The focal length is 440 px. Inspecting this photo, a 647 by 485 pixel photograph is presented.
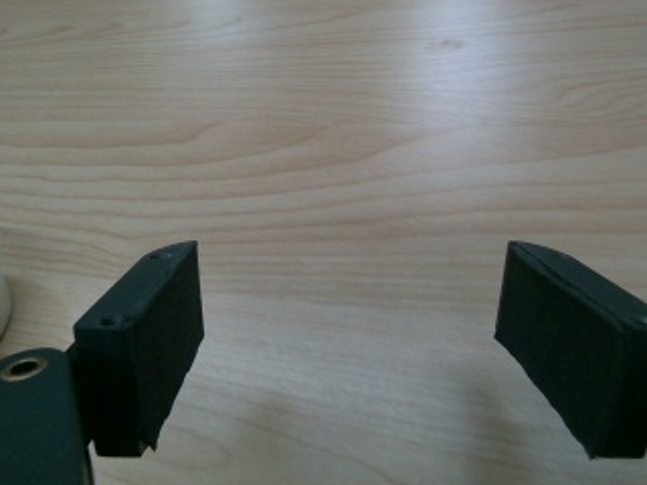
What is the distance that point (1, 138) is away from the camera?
8.40 inches

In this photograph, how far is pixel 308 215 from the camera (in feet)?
0.522

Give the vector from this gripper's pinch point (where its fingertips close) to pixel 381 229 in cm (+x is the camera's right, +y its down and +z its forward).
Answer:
(1.3, -1.1, 3.9)

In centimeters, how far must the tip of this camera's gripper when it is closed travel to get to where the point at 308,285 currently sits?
3.2

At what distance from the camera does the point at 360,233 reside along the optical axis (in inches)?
5.95

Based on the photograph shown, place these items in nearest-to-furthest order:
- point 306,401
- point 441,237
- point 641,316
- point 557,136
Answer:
1. point 641,316
2. point 306,401
3. point 441,237
4. point 557,136

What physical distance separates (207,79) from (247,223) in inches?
3.99

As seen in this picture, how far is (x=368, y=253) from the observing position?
0.146 metres

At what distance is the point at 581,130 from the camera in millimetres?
168

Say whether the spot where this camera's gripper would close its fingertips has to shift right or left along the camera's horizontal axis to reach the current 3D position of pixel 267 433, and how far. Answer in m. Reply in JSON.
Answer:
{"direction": "left", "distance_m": 0.021}

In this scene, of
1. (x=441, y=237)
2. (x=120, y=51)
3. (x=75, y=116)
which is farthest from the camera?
(x=120, y=51)

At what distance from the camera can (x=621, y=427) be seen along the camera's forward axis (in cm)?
7.0

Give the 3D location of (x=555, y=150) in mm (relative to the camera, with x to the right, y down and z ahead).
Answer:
(85, -34, 163)

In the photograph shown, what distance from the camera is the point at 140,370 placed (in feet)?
0.217

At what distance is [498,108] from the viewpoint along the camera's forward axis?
0.594 ft

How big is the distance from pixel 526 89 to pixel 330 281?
0.399 ft

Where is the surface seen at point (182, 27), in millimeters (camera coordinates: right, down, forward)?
(-84, -128, 259)

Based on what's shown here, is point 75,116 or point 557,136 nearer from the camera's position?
point 557,136

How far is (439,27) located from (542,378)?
0.637 feet

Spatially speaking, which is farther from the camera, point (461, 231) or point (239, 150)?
point (239, 150)

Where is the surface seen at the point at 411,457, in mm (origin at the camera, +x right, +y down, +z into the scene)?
(22, 53, 108)

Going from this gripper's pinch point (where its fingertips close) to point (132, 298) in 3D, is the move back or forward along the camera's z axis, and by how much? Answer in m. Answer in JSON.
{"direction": "back", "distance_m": 0.041}

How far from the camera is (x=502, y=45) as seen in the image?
0.679 feet

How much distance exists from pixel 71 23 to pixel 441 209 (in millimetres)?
277

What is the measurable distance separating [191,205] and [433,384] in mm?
110

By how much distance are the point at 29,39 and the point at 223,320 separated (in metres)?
0.261
